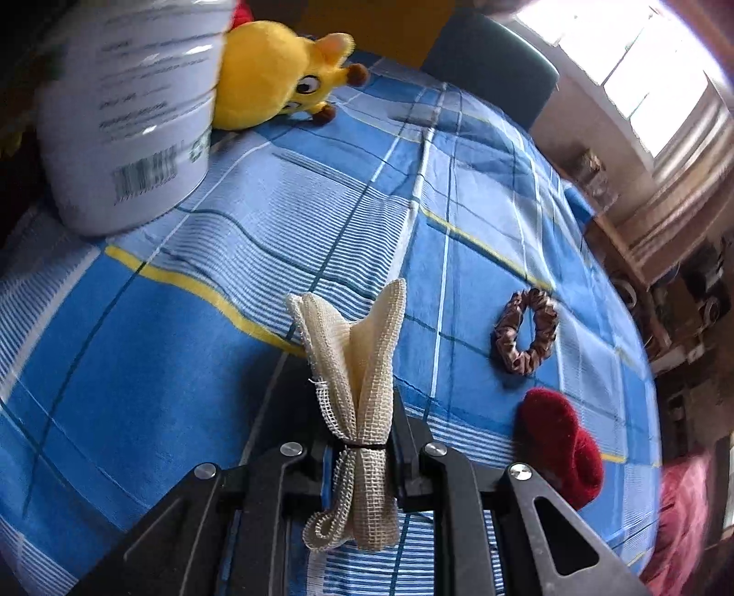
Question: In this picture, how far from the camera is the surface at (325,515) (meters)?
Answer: 0.070 metres.

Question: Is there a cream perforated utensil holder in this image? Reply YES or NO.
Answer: NO.

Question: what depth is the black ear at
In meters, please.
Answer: I can't answer that: there isn't a black ear in the photo.

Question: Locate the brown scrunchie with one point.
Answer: (525,337)

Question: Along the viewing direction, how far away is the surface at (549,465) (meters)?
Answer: 0.128 metres.

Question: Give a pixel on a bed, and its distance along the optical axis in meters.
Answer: (192,348), 0.108 metres

